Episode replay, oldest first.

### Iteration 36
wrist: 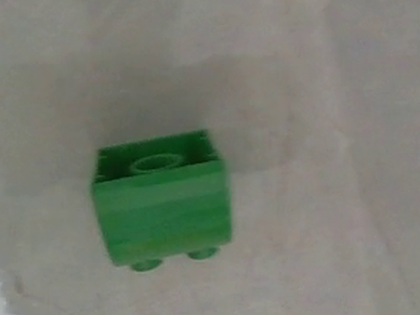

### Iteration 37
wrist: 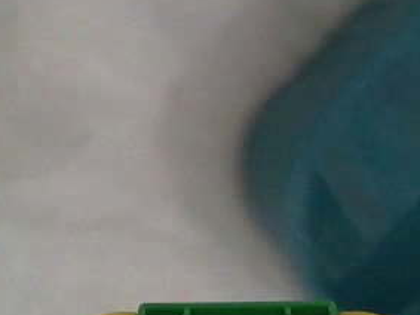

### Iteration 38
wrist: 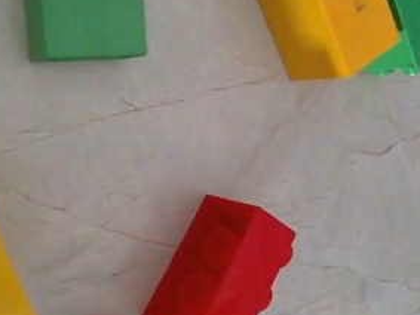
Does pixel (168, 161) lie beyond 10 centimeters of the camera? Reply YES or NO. YES.
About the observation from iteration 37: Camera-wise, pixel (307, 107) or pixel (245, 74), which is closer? Pixel (307, 107) sits closer.
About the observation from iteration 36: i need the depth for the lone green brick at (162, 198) 13.8 centimeters.
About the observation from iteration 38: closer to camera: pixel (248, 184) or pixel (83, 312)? Pixel (83, 312) is closer.
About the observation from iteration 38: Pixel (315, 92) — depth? About 23.5 centimeters from the camera.
